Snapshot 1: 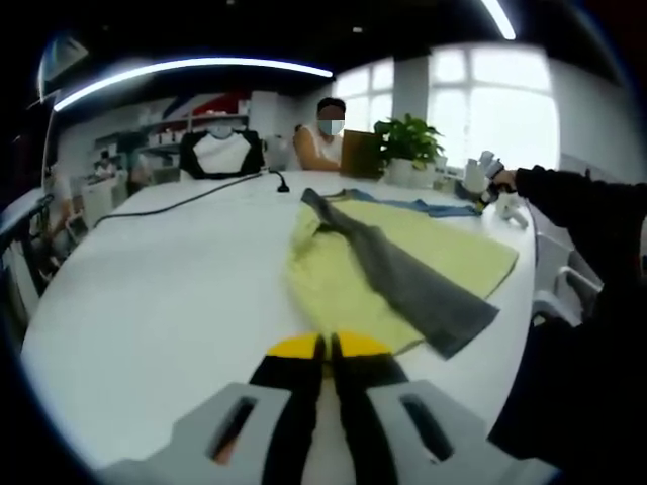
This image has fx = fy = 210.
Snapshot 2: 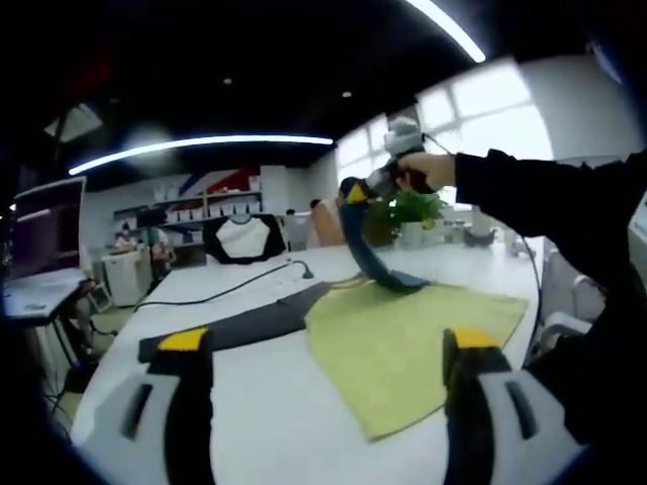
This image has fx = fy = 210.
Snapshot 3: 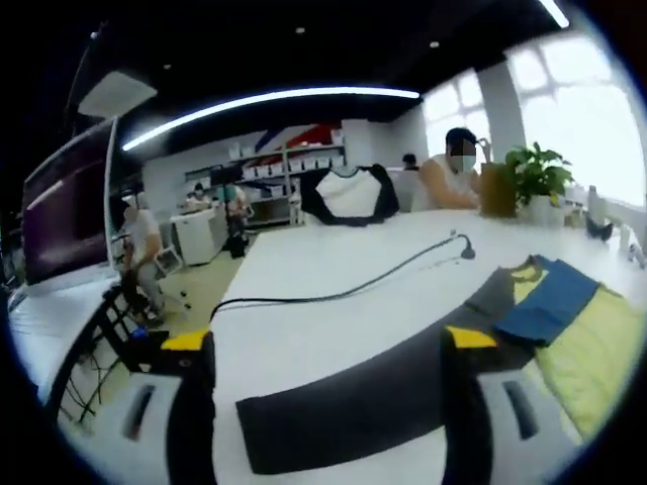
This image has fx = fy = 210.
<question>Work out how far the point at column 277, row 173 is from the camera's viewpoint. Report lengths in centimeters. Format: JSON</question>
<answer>{"estimate_cm": 468.7}</answer>
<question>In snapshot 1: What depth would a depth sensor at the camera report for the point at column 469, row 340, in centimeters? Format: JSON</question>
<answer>{"estimate_cm": 12.5}</answer>
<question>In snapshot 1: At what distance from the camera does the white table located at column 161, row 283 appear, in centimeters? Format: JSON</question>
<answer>{"estimate_cm": 16.0}</answer>
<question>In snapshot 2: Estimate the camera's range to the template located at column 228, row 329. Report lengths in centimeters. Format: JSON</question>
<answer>{"estimate_cm": 32.8}</answer>
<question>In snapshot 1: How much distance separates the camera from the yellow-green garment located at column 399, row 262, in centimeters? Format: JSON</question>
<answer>{"estimate_cm": 23.3}</answer>
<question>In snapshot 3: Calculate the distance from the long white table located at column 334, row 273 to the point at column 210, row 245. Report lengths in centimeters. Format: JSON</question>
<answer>{"estimate_cm": 312.8}</answer>
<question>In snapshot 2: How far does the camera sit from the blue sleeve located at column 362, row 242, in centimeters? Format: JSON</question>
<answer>{"estimate_cm": 41.1}</answer>
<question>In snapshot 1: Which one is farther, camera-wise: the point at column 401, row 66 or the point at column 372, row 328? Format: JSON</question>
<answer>{"estimate": "point at column 401, row 66"}</answer>
